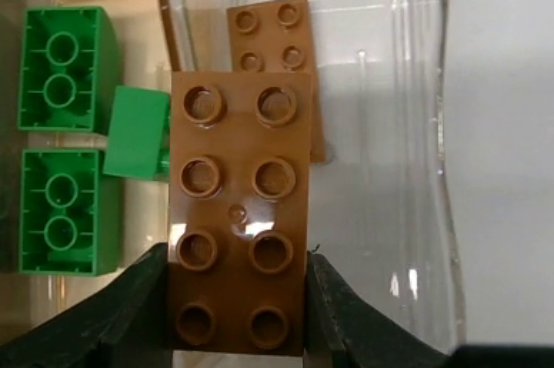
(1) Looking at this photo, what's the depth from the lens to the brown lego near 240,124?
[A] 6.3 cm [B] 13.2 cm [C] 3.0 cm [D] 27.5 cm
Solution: [B] 13.2 cm
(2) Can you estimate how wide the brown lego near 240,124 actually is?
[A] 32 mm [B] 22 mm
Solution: [A] 32 mm
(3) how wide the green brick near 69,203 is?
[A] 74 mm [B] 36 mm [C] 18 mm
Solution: [B] 36 mm
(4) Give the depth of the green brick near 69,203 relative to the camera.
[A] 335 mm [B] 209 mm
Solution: [B] 209 mm
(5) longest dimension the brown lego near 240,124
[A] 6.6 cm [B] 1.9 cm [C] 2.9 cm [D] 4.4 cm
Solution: [A] 6.6 cm
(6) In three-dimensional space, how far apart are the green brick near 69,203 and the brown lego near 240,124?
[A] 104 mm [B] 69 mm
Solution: [A] 104 mm
